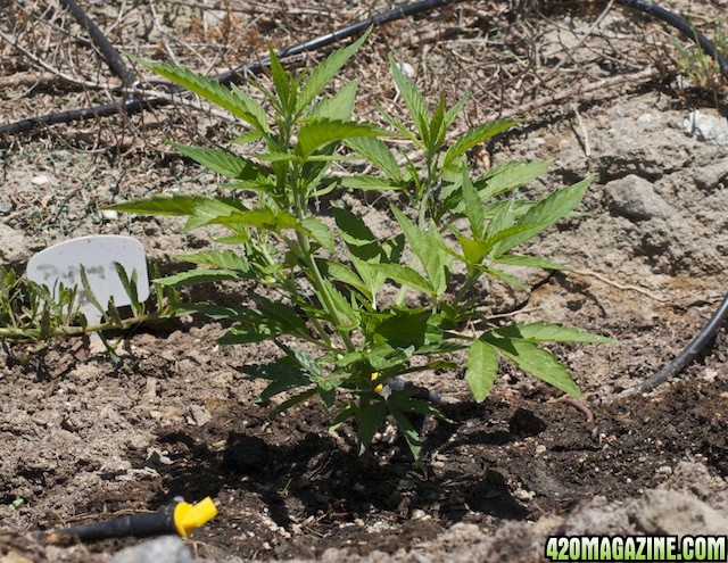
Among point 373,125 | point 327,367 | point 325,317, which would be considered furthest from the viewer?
point 327,367

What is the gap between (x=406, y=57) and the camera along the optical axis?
14.7 feet

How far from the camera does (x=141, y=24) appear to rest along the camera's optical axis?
480 cm

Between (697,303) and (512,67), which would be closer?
(697,303)

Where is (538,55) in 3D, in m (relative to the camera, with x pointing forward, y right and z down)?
(4.35, 0.77, -1.00)

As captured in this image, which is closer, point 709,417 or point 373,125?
point 373,125

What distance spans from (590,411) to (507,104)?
5.10ft

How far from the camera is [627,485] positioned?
2736 millimetres

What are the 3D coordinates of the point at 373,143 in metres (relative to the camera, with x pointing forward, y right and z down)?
(2.70, 0.03, -0.38)

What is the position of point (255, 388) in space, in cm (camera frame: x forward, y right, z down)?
(330, -36, 36)

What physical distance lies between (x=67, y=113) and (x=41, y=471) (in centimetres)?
167

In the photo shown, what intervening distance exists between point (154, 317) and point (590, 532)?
181 cm

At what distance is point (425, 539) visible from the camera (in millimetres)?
2408

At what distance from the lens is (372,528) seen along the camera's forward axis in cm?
262

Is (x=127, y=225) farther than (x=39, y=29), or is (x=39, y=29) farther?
(x=39, y=29)

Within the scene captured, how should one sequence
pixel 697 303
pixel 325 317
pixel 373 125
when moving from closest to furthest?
pixel 373 125 → pixel 325 317 → pixel 697 303

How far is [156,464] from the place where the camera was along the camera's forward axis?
9.64 ft

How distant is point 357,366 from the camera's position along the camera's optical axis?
2.64m

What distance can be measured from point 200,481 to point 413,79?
222cm

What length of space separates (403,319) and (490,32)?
98.8 inches

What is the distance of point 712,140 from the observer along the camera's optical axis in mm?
3779

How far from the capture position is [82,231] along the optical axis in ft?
12.1

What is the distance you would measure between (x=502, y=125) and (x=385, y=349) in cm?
63
